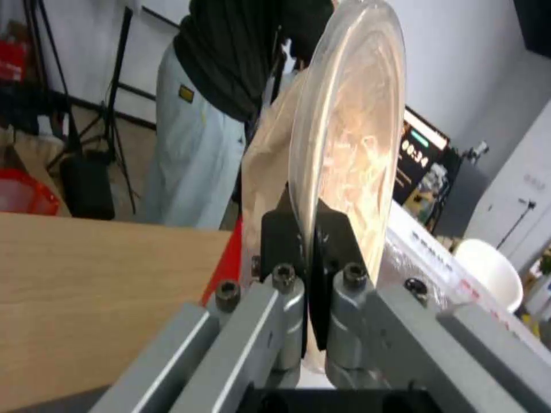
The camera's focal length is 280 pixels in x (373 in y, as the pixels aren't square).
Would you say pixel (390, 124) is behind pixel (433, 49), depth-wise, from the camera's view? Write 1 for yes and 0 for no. 0
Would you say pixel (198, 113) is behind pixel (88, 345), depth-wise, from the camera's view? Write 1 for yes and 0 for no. 1
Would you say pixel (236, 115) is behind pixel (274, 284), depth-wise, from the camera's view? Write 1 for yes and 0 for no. 1
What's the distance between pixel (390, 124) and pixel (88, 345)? 17.1 inches
